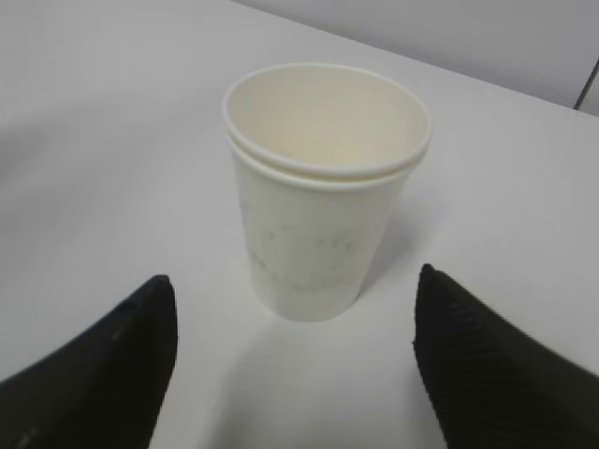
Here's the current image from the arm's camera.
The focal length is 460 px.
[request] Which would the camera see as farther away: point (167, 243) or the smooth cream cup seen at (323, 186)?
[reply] point (167, 243)
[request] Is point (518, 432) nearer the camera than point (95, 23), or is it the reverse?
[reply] point (518, 432)
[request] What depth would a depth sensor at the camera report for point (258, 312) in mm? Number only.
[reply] 200
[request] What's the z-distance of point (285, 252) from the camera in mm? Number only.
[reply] 171
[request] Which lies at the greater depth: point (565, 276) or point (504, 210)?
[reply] point (504, 210)
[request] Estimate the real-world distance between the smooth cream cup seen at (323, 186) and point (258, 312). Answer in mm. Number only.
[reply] 81
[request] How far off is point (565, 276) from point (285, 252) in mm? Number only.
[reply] 150
